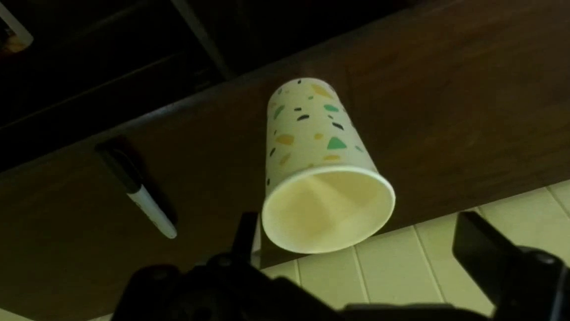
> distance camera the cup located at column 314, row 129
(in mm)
227
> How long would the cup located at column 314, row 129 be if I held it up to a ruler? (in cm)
12
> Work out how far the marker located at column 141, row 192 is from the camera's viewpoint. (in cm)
33
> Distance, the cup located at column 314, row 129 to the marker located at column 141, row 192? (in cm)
18
